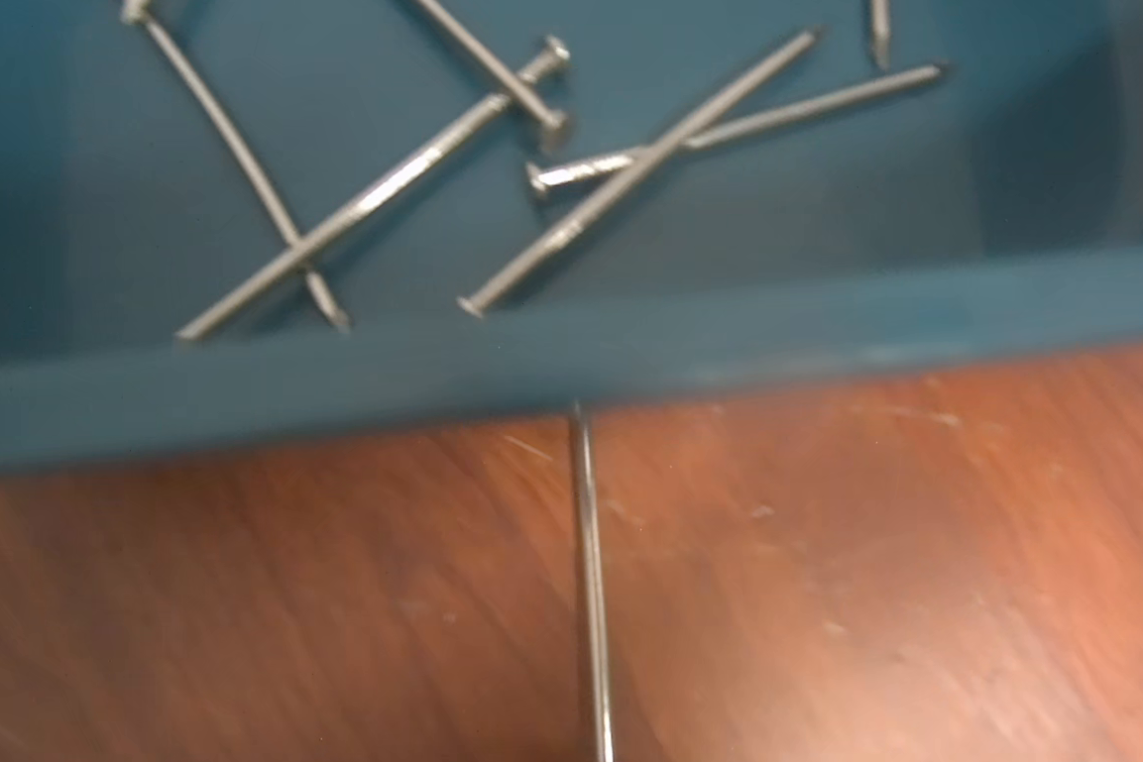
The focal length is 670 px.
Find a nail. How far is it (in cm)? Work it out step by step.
Pixel: (667, 145)
Opposite edges: (467, 310), (811, 29)
Size in pixels = √((811 - 467)² + (310 - 29)²) = 444 px
Actual size ≈ 7.0 cm
Depth = focal length · actual size / size in pixels = 670 · 7.0 / 444 = 10.6 cm
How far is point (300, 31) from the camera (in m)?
0.106
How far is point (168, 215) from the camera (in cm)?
10.2
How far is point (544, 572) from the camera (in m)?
0.103
